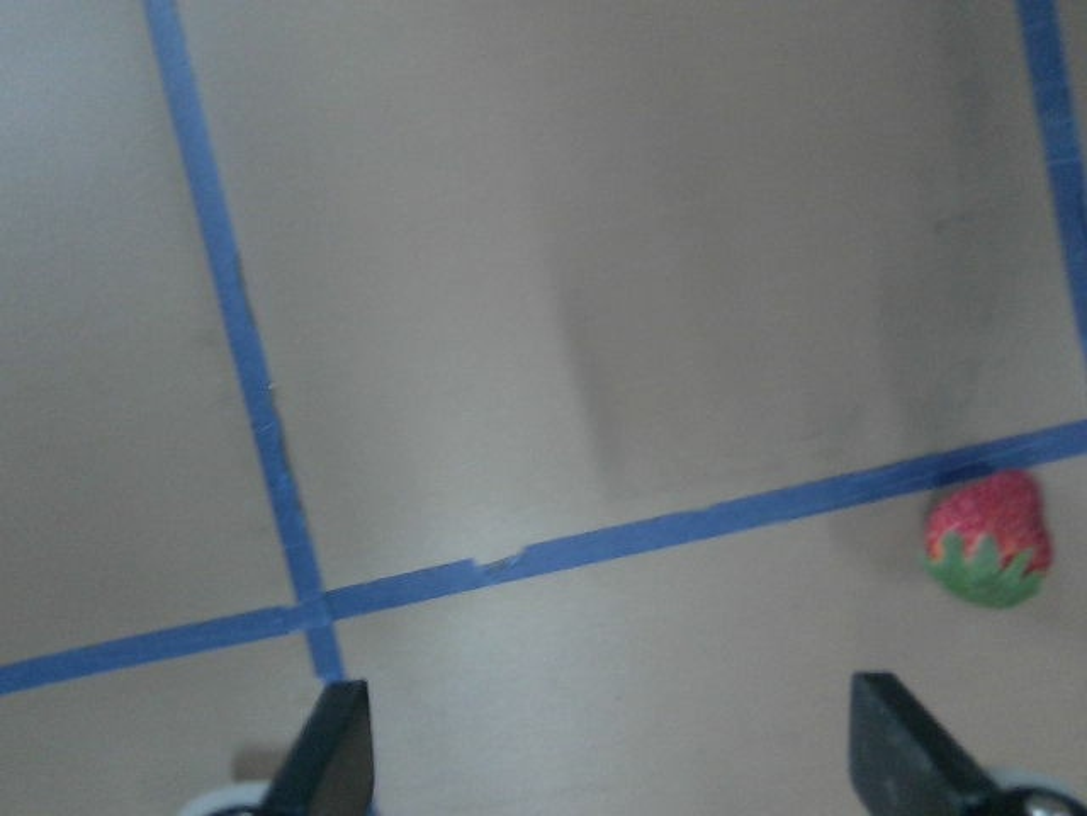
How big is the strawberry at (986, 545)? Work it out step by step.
Actual size ~ 3.2 cm
Endpoints: (973, 485), (1000, 606)
Size in the image = sqrt((1000 - 973)**2 + (606 - 485)**2) = 124 px
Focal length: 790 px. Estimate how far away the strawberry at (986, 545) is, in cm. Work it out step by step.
Depth = focal length * actual size / size in the image = 790 * 3.2 / 124 = 20.4 cm
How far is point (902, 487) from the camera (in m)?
0.23
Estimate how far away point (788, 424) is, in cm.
23.2
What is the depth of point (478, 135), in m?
0.23
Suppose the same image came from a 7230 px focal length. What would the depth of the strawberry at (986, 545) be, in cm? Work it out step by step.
Depth = focal length * actual size / size in the image = 7230 * 3.2 / 124 = 186.6 cm
